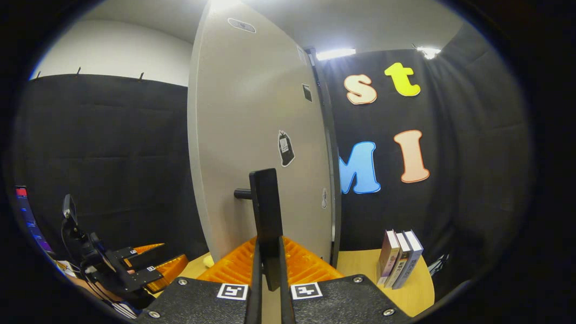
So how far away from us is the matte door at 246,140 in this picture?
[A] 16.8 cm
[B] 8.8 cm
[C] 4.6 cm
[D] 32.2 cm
[A]
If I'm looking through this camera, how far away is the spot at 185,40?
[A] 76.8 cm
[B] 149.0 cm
[B]
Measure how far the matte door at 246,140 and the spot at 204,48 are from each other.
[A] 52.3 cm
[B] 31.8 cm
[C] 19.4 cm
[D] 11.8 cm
[D]
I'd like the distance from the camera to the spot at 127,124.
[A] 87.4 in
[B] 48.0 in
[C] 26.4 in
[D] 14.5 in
[C]
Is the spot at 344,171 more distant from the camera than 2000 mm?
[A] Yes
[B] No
[B]
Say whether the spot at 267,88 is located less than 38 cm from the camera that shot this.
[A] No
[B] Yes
[B]
